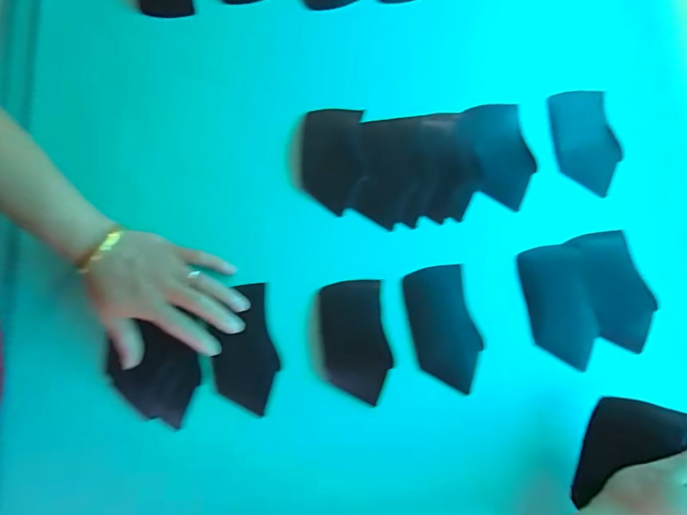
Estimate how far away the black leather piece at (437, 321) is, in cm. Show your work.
Endpoints: (433, 266), (465, 394)
True size ≈ 13.8 cm
Apparent size = sqrt((465 - 433)^2 + (394 - 266)^2) = 132 px
Focal length ≈ 420 px
Depth = focal length * true size / apparent size = 420 * 13.8 / 132 = 43.9 cm
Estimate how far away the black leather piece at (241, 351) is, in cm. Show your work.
Endpoints: (246, 284), (260, 417)
True size ≈ 13.8 cm
Apparent size = sqrt((260 - 246)^2 + (417 - 284)^2) = 134 px
Depth = focal length * true size / apparent size = 420 * 13.8 / 134 = 43.3 cm
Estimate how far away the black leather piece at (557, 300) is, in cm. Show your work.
Endpoints: (548, 246), (578, 370)
True size ≈ 13.8 cm
Apparent size = sqrt((578 - 548)^2 + (370 - 246)^2) = 128 px
Depth = focal length * true size / apparent size = 420 * 13.8 / 128 = 45.3 cm
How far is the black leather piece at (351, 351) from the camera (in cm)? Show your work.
Endpoints: (349, 280), (370, 406)
True size ≈ 13.2 cm
Apparent size = sqrt((370 - 349)^2 + (406 - 280)^2) = 128 px
Depth = focal length * true size / apparent size = 420 * 13.2 / 128 = 43.3 cm
